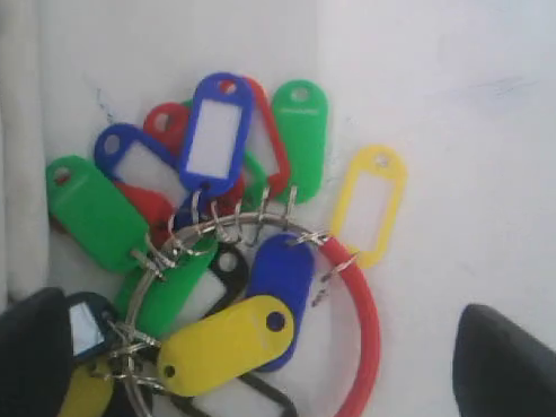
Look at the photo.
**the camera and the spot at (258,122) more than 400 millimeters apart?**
Nope.

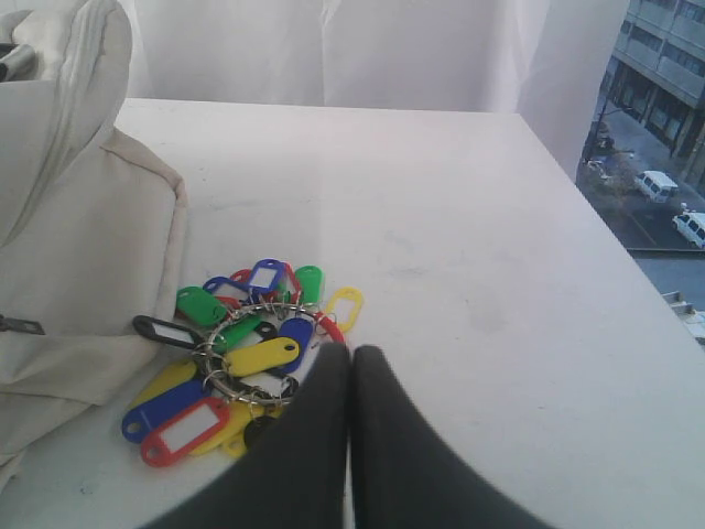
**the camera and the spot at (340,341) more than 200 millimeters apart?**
Yep.

